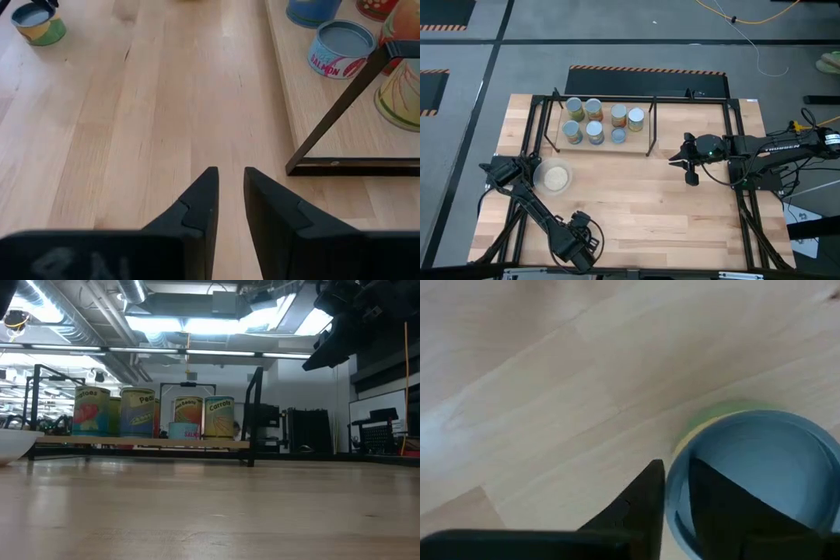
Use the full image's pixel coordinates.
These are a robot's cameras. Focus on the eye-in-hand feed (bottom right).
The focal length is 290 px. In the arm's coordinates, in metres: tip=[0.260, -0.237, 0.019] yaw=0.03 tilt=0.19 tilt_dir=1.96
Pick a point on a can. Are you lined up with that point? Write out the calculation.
Can: at (781, 475)
Where the gripper would land: (673, 451)
Gap right in the image ≈ 0.046 m
Gap up in the image ≈ -0.007 m
Image right, in the arm's axes = (cos(yaw), sin(yaw)) = (cos(0.03), sin(0.03)) = (1.000, 0.030)
Image up, in the arm's axes = (-sin(yaw), cos(yaw)) = (-0.030, 1.000)
Move = gap right × image right + gap up × image up = 0.046 × (1.000, 0.030) + (-0.007) × (-0.030, 1.000) = (0.046, -0.006) m
Goal = tip + move = (0.260, -0.237) + (0.046, -0.006) = (0.306, -0.243) m
Distance to move = √(0.046² + (-0.006)²) = 0.046 m
Lined up (within 0.02 m)? 0.046 ≥ 0.02, so no
